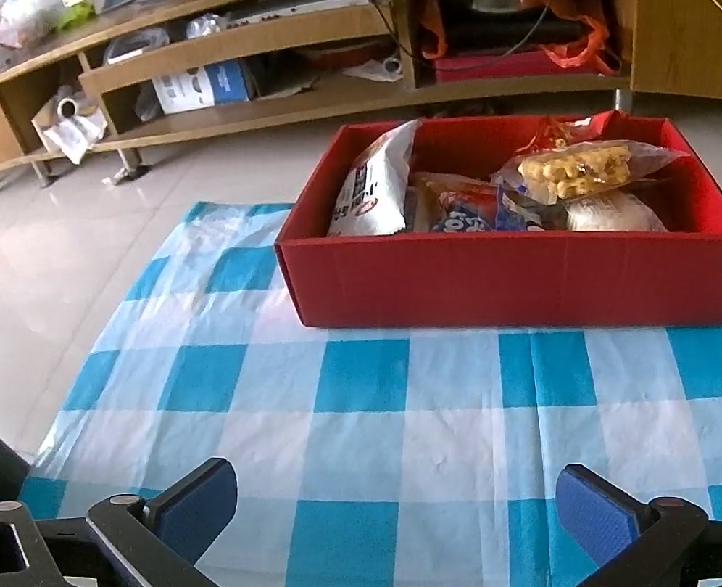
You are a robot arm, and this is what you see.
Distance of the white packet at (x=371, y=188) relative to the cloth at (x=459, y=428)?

17.1 cm

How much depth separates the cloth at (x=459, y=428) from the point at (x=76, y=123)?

87.6 cm

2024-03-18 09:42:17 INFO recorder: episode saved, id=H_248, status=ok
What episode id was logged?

H_248

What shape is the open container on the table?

It is rectangular.

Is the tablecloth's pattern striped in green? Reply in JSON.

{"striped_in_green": false, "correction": "the tablecloth is checked in blue and white"}

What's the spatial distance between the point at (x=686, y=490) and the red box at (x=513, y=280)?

15.2 cm

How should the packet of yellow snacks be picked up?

Gently, by the wrapper's edge

